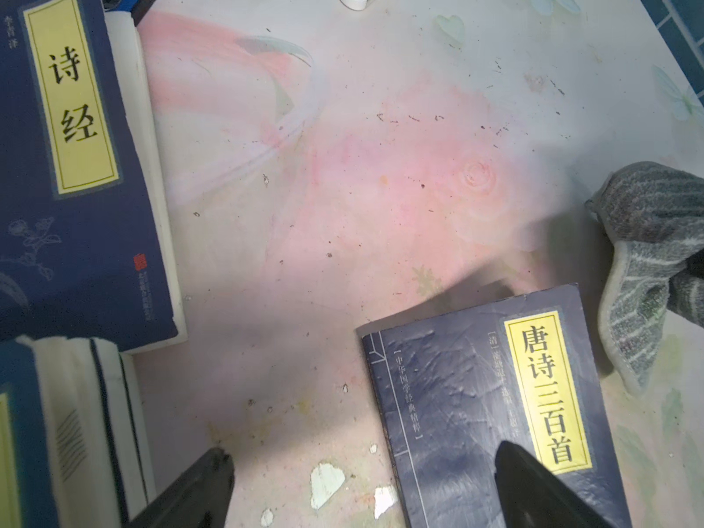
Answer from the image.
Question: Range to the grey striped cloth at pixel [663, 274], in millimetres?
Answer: 189 millimetres from the camera.

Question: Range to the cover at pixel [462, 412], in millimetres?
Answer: 161 millimetres from the camera.

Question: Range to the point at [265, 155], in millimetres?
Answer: 202 millimetres from the camera.

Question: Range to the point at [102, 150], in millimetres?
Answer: 152 millimetres from the camera.

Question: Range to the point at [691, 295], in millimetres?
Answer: 180 millimetres from the camera.

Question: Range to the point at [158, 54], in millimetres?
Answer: 205 millimetres from the camera.

